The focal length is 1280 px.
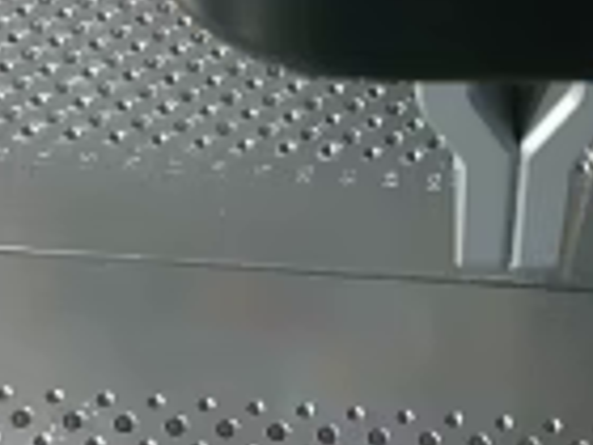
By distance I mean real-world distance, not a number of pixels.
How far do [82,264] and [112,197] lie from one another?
0.127 feet

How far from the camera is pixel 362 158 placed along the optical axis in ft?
1.971

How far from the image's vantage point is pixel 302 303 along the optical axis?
0.550 metres

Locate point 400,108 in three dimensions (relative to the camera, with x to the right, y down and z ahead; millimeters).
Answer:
(50, -56, 621)

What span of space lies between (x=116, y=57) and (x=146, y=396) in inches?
7.64

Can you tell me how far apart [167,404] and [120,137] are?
0.479 feet

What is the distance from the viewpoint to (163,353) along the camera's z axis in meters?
0.536

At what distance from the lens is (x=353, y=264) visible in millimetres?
562

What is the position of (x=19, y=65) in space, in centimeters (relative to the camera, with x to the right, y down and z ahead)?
(-13.4, -7.6, 63.9)

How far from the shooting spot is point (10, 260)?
0.566 m

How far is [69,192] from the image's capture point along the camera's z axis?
1.930 ft

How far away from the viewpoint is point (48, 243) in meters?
0.571

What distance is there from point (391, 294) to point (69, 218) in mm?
147

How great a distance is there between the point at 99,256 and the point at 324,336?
10.6cm

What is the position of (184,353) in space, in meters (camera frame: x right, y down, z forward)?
(-0.046, 0.054, 0.535)

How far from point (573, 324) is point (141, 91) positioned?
236 mm

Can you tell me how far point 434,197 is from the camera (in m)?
0.586

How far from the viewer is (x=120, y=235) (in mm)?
573
